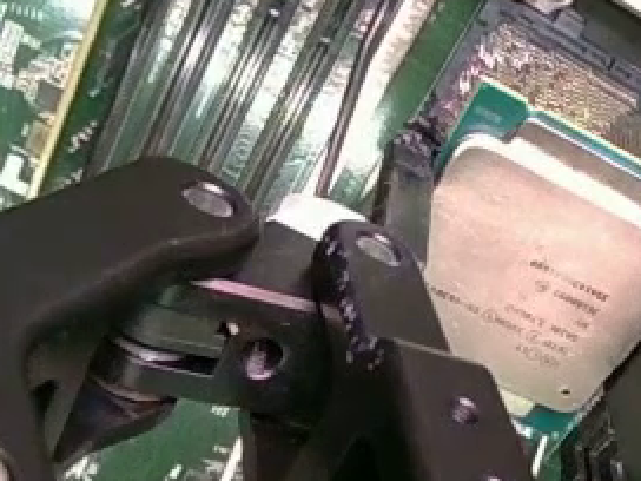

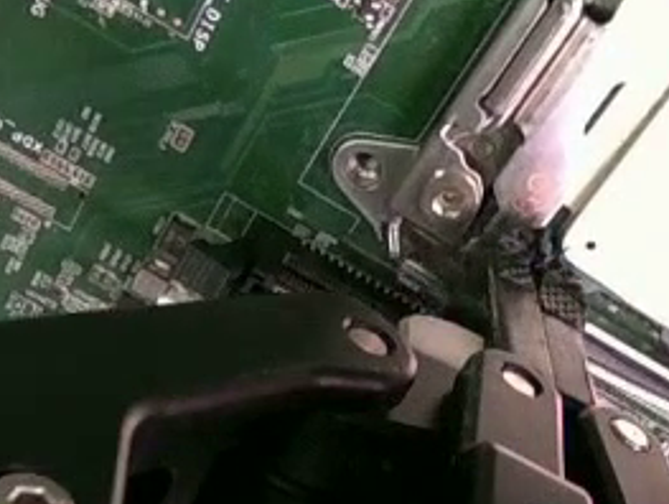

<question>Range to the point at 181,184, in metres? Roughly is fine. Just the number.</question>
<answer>0.16</answer>
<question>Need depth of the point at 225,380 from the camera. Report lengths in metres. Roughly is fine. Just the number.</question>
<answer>0.10</answer>
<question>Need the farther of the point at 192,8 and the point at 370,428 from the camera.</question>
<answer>point at 192,8</answer>
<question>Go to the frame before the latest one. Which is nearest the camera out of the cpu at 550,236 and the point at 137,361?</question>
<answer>point at 137,361</answer>
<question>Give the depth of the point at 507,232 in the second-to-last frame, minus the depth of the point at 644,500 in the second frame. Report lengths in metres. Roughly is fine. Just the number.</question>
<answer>0.04</answer>
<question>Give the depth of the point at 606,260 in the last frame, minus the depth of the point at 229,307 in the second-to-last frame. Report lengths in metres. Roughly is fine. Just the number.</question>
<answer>0.04</answer>
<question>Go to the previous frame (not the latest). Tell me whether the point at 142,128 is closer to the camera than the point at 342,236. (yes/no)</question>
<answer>No.</answer>
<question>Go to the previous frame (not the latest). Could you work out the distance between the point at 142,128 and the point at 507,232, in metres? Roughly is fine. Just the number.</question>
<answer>0.08</answer>
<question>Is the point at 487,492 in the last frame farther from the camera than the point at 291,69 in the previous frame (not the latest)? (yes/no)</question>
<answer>No.</answer>
